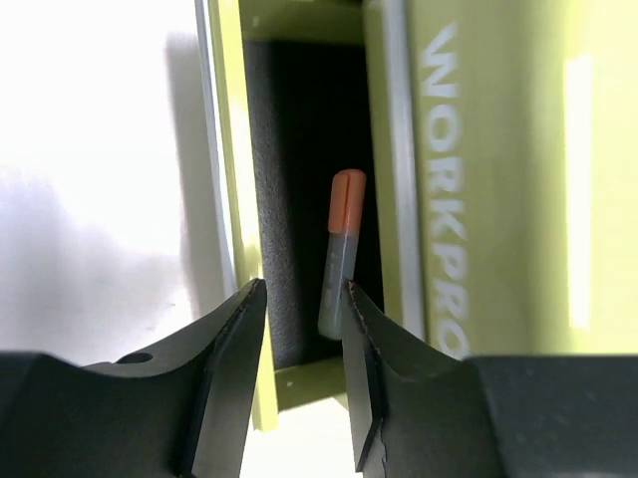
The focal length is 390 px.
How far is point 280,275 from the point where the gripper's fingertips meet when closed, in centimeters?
13.1

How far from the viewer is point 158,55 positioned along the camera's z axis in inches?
9.76

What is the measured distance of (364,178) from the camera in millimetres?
275

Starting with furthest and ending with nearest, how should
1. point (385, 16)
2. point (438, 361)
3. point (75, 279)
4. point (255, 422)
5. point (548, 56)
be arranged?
point (75, 279) > point (255, 422) > point (385, 16) > point (548, 56) > point (438, 361)

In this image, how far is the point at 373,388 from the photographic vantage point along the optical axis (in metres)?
0.069

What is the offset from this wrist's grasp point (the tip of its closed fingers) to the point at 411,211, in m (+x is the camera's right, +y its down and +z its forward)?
(0.047, -0.031, 0.023)

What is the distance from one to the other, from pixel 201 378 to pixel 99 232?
21.0 centimetres

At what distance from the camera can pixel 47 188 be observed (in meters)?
0.229

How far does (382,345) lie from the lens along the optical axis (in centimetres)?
8.5

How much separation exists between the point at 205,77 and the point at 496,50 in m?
0.137

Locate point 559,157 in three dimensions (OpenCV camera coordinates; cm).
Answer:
(7.1, -2.6, 11.4)

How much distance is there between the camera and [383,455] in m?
0.069

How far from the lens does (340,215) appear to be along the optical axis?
0.272 meters

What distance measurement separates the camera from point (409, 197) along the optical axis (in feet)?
0.564

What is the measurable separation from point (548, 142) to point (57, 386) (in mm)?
129

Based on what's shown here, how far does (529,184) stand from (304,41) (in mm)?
202

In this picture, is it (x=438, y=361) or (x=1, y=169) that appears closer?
(x=438, y=361)

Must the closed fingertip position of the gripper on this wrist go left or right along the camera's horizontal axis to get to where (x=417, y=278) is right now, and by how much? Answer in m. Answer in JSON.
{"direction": "right", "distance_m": 0.050}

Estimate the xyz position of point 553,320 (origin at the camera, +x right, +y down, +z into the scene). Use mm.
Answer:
(73, 23, 120)

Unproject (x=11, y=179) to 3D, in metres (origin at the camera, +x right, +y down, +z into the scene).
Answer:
(-0.177, -0.037, 0.221)

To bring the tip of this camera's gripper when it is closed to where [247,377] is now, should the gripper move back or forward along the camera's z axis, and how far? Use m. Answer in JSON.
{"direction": "back", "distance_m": 0.036}

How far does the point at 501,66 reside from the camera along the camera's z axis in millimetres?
120

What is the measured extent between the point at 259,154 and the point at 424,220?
0.458ft

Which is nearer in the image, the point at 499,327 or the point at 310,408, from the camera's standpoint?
the point at 499,327

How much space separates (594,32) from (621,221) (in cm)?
5.7

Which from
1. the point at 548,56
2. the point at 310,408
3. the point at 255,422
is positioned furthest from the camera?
the point at 310,408
